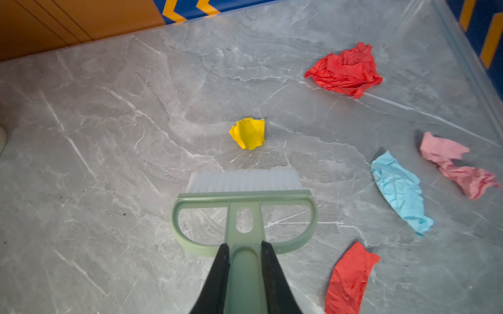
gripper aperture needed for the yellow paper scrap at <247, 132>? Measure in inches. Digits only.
2.1
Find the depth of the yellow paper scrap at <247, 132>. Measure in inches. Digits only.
11.0
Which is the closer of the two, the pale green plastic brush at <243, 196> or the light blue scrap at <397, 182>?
pale green plastic brush
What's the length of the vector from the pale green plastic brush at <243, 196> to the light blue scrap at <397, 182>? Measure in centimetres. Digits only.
22.6
